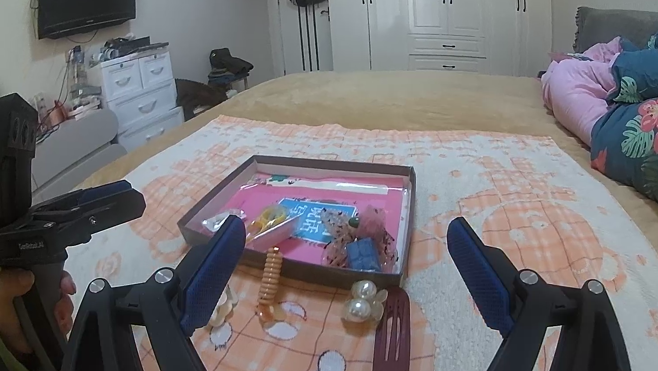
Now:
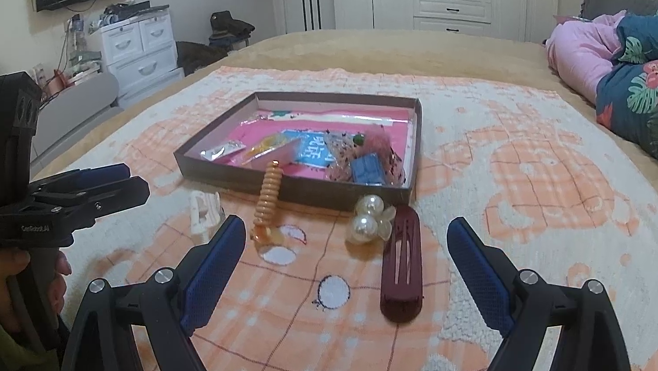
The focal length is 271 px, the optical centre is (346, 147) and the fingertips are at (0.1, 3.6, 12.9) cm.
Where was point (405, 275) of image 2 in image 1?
[394, 352]
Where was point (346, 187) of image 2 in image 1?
[342, 272]
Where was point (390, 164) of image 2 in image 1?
[383, 244]
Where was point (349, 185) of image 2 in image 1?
[345, 270]
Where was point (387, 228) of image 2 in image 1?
[379, 309]
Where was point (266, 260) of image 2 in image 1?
[271, 335]
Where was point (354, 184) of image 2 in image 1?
[349, 270]
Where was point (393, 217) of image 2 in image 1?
[385, 299]
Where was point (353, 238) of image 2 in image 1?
[349, 318]
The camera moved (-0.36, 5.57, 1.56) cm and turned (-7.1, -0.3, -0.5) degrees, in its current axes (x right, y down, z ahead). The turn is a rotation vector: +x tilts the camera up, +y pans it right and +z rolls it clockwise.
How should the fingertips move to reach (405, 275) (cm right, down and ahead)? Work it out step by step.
In image 1: (394, 352)
Lens distortion: too large to triangulate
Estimated depth ~ 18.6 cm
Right of the camera ~ 4.5 cm
Down from the camera ~ 9.7 cm
Offset = (right, down, depth) - fingertips = (4.5, 9.7, 18.6) - (0.1, 3.6, 12.9) = (4.4, 6.1, 5.7) cm
Between the fingers? no
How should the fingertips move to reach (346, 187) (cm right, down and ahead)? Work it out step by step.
In image 1: (342, 272)
Lens distortion: too large to triangulate
Estimated depth ~ 24.8 cm
Right of the camera = (x - centre x) * depth / focal length = (346 - 346) * 24.8 / 271 = 0.0 cm
Down from the camera = (y - centre y) * depth / focal length = (187 - 147) * 24.8 / 271 = 3.7 cm
Offset = (right, down, depth) - fingertips = (0.0, 3.7, 24.8) - (0.1, 3.6, 12.9) = (-0.1, 0.1, 11.9) cm
Between the fingers? no
